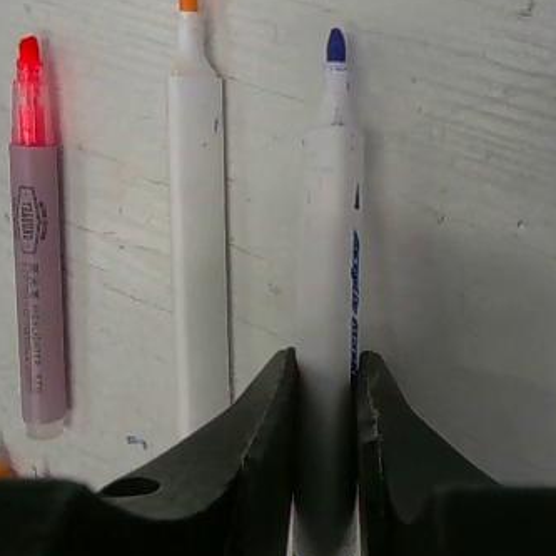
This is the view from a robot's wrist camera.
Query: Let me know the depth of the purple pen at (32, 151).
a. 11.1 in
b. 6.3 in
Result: b
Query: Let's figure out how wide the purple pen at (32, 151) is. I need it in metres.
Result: 0.011 m
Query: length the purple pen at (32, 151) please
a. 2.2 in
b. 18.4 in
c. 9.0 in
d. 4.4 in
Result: d
